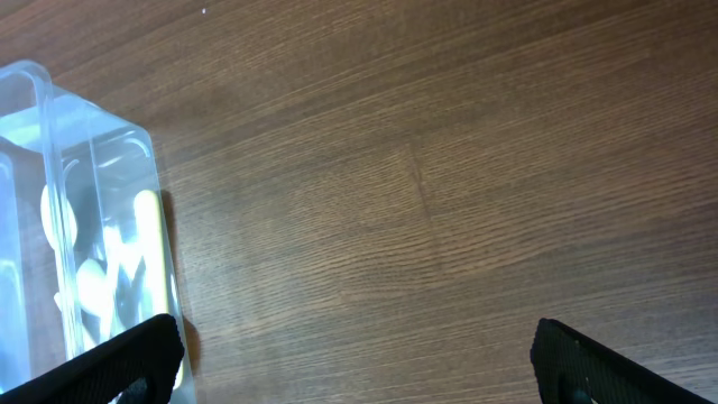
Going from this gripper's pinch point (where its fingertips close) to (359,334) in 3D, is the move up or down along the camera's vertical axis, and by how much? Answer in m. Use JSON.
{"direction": "down", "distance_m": 0.060}

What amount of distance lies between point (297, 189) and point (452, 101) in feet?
0.431

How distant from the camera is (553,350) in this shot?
0.279ft

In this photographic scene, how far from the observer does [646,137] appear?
23.0cm

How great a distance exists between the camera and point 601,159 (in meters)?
0.235

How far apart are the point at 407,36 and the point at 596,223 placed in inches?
7.30

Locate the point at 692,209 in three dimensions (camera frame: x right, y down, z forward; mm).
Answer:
(206, 5, 220)

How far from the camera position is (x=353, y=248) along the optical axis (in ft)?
0.867

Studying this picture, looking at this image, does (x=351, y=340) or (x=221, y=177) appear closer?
(x=351, y=340)

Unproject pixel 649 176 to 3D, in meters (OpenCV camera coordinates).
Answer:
(0.185, -0.015, 0.227)

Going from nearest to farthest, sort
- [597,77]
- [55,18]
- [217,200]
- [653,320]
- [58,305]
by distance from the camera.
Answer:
[653,320]
[597,77]
[217,200]
[58,305]
[55,18]

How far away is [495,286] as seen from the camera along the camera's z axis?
24.0 cm

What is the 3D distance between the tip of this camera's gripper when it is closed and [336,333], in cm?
17.6

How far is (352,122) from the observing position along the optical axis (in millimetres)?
276

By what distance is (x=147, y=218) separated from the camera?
29.5 centimetres

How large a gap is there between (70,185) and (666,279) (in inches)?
18.04

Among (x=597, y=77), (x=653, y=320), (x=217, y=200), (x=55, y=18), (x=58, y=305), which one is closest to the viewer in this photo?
(x=653, y=320)

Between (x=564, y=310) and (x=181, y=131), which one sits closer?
(x=564, y=310)

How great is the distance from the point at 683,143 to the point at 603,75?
6.4 centimetres

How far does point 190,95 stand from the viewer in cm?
31.2

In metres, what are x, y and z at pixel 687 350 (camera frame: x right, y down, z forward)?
(0.195, 0.088, 0.212)

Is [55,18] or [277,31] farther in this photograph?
[55,18]

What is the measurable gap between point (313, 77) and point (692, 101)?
0.255 metres

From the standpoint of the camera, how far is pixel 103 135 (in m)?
0.313

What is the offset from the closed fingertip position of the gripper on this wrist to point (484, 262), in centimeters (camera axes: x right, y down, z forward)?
(8.6, 0.6, 14.9)

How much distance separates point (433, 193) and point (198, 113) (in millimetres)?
207

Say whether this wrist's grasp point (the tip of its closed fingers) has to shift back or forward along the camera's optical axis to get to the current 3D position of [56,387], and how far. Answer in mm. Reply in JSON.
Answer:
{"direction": "back", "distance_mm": 36}
